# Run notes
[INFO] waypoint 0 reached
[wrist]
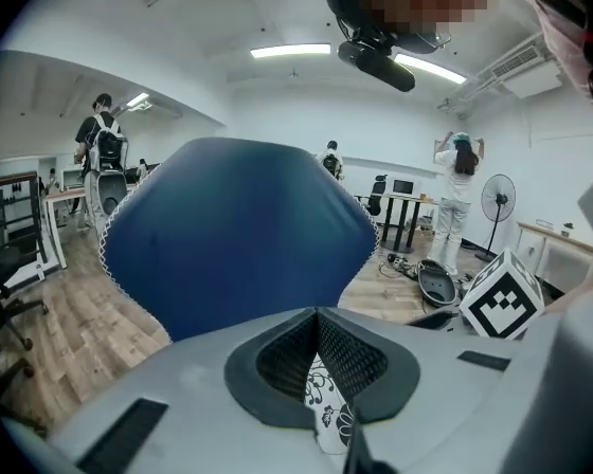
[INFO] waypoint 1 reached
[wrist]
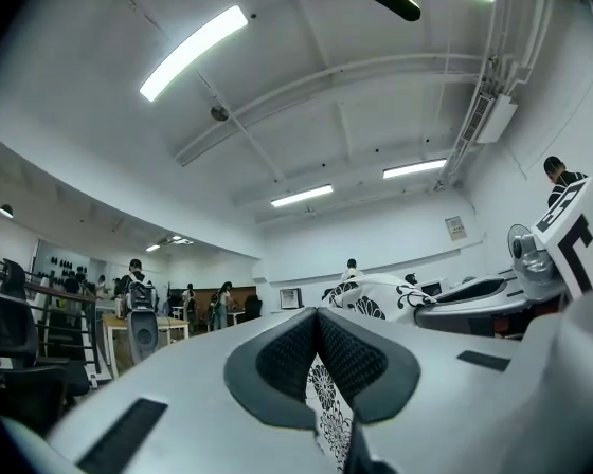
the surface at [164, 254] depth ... 5.74 m
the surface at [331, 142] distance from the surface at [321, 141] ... 0.16 m
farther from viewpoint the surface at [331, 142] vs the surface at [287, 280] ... the surface at [287, 280]
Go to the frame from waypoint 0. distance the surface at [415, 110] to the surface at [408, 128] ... 0.48 m
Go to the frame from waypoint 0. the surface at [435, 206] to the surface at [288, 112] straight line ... 3.65 m
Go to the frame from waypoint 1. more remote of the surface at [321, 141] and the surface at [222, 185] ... the surface at [222, 185]
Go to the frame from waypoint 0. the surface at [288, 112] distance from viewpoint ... 2.75 m
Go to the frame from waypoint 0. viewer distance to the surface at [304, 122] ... 2.77 m
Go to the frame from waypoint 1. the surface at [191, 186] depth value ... 2.46 m
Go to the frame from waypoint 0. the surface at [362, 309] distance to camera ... 0.92 m
